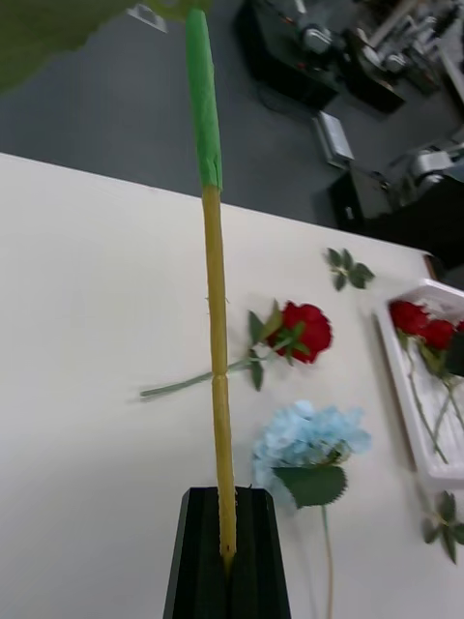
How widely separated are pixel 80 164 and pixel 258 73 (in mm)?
1535

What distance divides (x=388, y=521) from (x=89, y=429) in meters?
0.483

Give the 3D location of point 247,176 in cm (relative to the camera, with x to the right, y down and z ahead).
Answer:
(9.5, -70.7, 200.9)

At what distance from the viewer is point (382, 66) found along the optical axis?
3439 mm

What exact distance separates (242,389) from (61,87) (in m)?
1.593

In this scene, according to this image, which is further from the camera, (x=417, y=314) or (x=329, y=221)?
(x=329, y=221)

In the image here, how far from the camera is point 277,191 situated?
2.108 metres

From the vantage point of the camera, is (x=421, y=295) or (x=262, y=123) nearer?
(x=421, y=295)

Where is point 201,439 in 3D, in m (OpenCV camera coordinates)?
(-0.035, 0.159, 0.462)

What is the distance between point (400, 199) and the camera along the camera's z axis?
2.248 m

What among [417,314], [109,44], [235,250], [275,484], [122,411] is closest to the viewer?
[122,411]

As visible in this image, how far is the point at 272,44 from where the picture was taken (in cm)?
233.3

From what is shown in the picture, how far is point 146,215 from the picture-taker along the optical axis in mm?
547

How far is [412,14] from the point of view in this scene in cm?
318.5

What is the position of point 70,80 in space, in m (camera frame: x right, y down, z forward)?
(-0.668, -0.959, 1.568)

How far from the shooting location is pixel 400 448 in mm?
672

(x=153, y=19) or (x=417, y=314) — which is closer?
(x=417, y=314)

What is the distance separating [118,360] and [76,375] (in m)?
0.050

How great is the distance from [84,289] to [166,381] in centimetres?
14.8

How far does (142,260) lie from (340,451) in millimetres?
358

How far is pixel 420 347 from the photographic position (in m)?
0.809

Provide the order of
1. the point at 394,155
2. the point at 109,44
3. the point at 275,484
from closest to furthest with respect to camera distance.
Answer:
the point at 275,484 < the point at 109,44 < the point at 394,155

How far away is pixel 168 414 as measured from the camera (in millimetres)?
451
